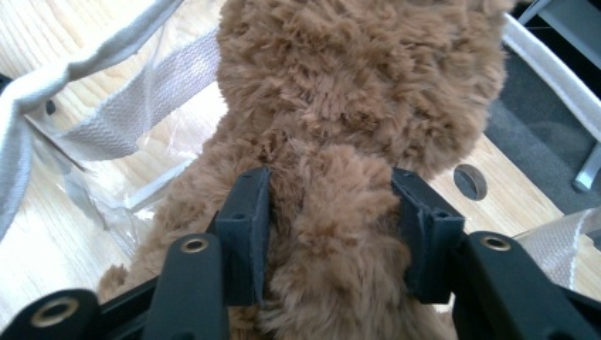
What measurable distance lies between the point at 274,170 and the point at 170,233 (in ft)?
0.129

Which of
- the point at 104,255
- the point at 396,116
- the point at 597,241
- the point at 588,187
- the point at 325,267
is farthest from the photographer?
the point at 588,187

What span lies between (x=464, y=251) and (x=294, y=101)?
72 mm

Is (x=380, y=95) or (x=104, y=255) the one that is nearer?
(x=380, y=95)

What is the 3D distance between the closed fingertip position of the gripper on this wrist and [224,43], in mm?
70

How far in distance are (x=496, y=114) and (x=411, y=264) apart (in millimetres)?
1701

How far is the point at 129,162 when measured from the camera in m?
0.280

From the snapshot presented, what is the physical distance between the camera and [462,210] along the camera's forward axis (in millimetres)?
357

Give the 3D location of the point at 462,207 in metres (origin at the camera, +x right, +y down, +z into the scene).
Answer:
(0.192, 0.043, 0.359)

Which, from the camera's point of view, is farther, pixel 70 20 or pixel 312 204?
pixel 70 20

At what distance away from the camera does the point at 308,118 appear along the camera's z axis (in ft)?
0.355

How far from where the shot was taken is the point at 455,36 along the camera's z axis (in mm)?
104

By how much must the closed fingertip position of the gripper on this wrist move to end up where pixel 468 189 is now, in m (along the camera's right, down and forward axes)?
(0.197, 0.014, 0.261)

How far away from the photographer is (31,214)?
24.4 cm

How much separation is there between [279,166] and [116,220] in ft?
0.699

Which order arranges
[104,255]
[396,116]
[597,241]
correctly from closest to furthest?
[396,116] < [104,255] < [597,241]

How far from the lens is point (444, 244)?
7.1 cm

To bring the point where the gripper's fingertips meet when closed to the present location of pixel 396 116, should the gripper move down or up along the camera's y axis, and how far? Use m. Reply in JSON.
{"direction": "up", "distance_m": 0.027}

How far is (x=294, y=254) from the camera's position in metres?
0.084

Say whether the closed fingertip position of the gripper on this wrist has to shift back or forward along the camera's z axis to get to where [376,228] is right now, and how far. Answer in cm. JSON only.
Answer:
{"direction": "back", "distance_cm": 3.2}

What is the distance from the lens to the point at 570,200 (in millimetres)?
1372

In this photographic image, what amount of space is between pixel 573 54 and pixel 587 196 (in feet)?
2.393

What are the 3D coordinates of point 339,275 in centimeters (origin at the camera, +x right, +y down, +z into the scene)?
(1.0, 2.5, 7.4)

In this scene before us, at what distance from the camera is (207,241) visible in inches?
2.58

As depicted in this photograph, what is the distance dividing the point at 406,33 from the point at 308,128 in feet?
0.152

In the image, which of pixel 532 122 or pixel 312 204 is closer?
pixel 312 204

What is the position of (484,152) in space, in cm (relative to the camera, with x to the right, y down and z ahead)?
(24.5, -2.5, 40.6)
